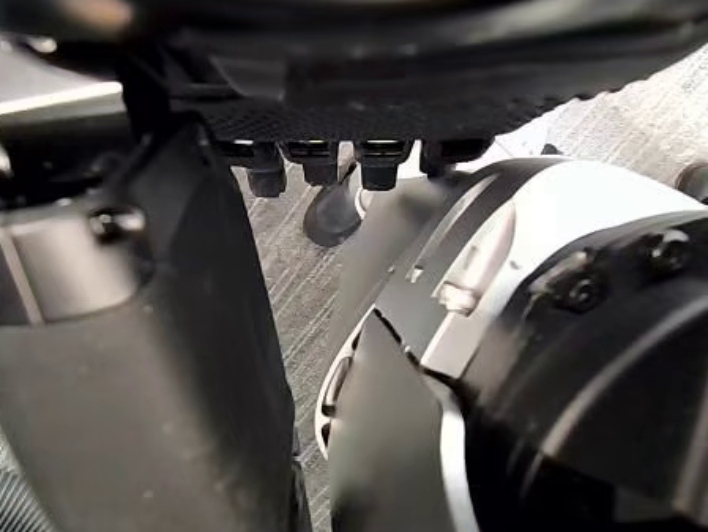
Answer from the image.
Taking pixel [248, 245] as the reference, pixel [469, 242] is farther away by 41mm.
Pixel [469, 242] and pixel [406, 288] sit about 20mm from each other.
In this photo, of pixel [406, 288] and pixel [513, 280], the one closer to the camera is pixel [513, 280].
